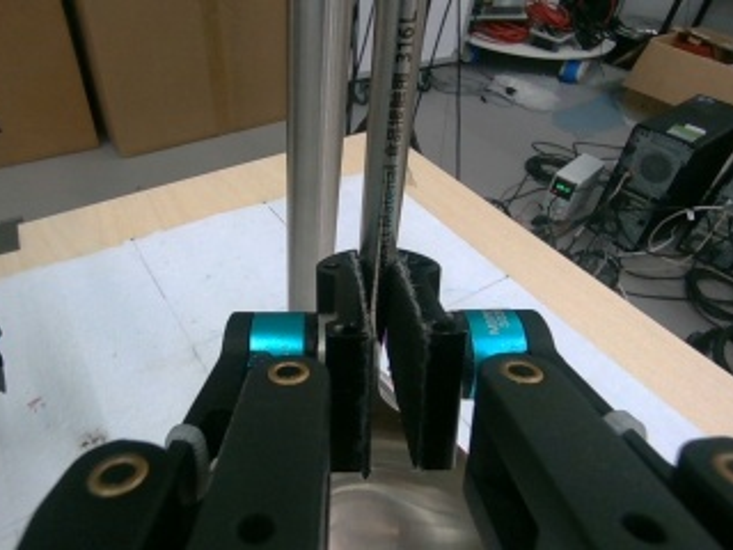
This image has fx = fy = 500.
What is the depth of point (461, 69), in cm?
258.3
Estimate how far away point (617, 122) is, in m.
2.209
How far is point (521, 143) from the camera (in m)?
2.030
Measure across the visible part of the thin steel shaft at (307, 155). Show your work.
Real size ≈ 1.9 cm
Opposite edges: (286, 155), (339, 156)
Apparent size = √((339 - 286)² + (156 - 155)²) = 53 px
